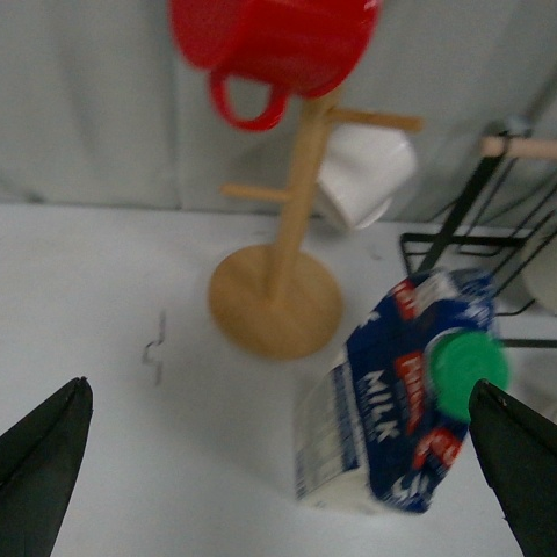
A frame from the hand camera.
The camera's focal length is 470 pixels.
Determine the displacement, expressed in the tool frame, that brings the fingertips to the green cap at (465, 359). In the end effector's own frame, reaching the green cap at (465, 359) takes a move of 8.5 cm to the right, 4.8 cm down and 6.6 cm forward.
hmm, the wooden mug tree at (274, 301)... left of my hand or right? To grasp the wooden mug tree at (274, 301), the jaws have to slide right.
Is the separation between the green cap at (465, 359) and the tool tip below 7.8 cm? no
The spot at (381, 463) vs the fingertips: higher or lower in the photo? In the photo, the spot at (381, 463) appears lower than the fingertips.
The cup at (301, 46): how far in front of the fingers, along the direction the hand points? The approach depth from the fingertips to the cup at (301, 46) is about 14.4 cm.
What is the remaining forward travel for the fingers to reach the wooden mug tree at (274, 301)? In the gripper's forward direction, the gap from the tips to the wooden mug tree at (274, 301) measures 27.6 cm.
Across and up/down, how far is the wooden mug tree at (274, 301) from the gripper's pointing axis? To center the wooden mug tree at (274, 301) on the tool axis, the gripper moves 3.1 cm to the right and 15.1 cm down.
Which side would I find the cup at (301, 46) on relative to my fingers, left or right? Relative to the end effector, the cup at (301, 46) falls on the right.
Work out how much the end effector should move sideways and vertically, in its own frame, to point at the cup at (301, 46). To line the gripper up with the cup at (301, 46) in its own frame, it should move 2.2 cm to the right and 5.9 cm up.
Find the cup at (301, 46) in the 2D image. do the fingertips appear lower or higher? The fingertips are lower in the 2D image.
